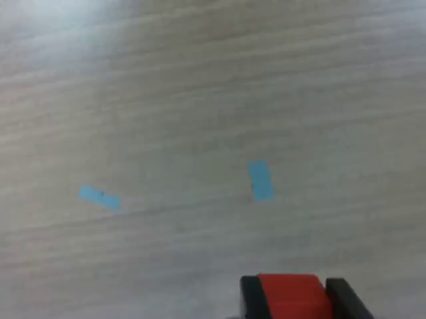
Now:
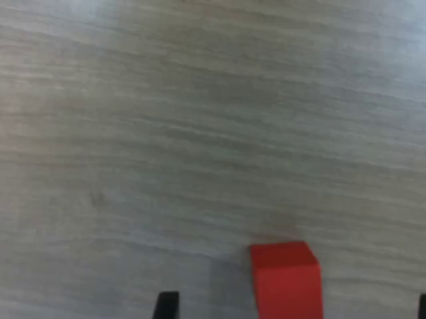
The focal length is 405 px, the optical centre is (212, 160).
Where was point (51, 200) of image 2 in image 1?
out of view
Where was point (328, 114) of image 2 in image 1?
[378, 260]
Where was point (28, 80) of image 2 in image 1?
[173, 304]
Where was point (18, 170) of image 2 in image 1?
out of view
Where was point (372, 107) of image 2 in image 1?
[407, 246]
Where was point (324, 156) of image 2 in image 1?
[385, 286]
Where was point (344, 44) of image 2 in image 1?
[372, 214]
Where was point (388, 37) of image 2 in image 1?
[402, 200]
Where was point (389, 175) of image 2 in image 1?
out of view
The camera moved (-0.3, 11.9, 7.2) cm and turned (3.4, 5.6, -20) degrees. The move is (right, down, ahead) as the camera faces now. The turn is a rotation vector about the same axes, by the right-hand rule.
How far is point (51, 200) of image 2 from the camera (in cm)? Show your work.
Same point in image 1: out of view, so can't triangulate
Depth: about 18.0 cm
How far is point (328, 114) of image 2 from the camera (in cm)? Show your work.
Same point in image 1: (378, 260)
Lens distortion: small
Corrected for the turn = (378, 260) rotated by (-3.4, -5.6, 20) degrees = (290, 326)
Disparity in y = 326 - 114 = 212 px
Pixels from centre = 326 - 160 = 166 px
Depth = (focal length * move down - pixels from centre * move ahead) / disparity = (405 * 11.9 - 166 * 7.2) / 212 = (4819.5 - 1195.2) / 212 = 3624.3 / 212 = 17.1 cm
